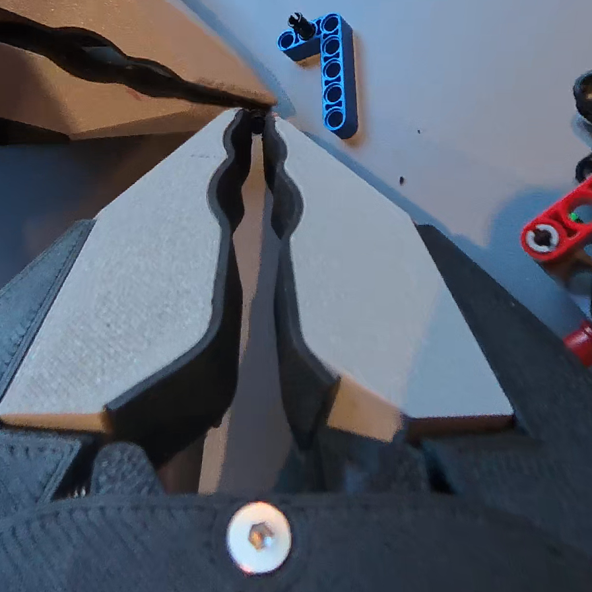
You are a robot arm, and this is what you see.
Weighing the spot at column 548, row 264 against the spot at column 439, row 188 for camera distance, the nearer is the spot at column 548, row 264.
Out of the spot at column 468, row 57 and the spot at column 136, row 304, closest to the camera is the spot at column 136, row 304.
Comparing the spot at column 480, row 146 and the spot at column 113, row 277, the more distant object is the spot at column 480, row 146.
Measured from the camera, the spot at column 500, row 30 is 5 inches away.
